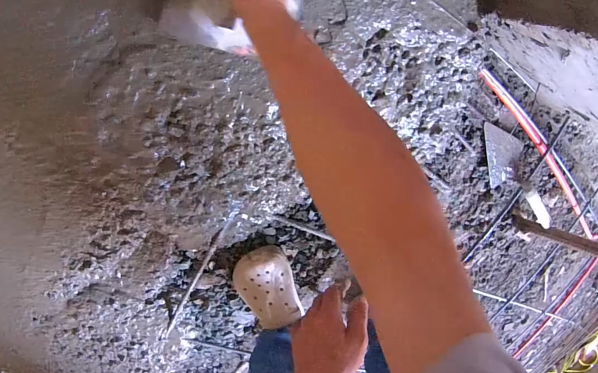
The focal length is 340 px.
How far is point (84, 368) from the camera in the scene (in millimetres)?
638

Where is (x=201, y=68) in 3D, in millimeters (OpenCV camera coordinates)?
(-118, -147, 393)

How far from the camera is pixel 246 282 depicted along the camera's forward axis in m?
0.64

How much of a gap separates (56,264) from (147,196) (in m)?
0.24

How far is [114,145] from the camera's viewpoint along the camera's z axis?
0.41 m

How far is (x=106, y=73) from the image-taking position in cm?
35.9

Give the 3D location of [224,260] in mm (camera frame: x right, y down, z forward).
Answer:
(-145, 147, 652)

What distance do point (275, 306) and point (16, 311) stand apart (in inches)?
22.49

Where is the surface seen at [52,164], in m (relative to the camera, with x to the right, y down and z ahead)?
(-0.349, -0.032, 0.394)

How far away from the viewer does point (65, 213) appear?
1.425ft

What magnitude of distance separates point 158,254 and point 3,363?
73.6 centimetres

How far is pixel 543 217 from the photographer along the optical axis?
692mm

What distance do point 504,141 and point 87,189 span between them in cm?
77.8

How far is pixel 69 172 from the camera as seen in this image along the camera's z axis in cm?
40.8

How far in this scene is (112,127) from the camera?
39.5 centimetres

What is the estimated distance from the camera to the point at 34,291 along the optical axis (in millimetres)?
500
